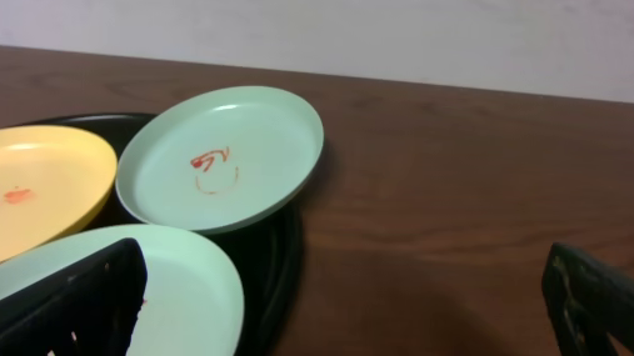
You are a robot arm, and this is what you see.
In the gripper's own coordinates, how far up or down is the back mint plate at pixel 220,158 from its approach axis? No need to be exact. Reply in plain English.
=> The up/down offset of the back mint plate at pixel 220,158 from the tool axis, in the gripper's frame, is 11 centimeters down.
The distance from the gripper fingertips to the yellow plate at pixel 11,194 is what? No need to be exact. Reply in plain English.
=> 37 centimeters, roughly.
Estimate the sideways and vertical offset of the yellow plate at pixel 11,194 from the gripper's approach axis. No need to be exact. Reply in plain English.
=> To line the gripper up with the yellow plate at pixel 11,194 in its own frame, it should move 28 centimeters left and 12 centimeters down.
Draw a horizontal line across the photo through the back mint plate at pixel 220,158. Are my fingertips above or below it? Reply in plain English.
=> In the photo, the fingertips are below the back mint plate at pixel 220,158.
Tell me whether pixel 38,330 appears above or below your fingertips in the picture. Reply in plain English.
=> In the picture, pixel 38,330 is below the fingertips.
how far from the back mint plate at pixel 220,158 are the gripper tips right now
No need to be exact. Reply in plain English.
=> The back mint plate at pixel 220,158 is 30 centimeters away.
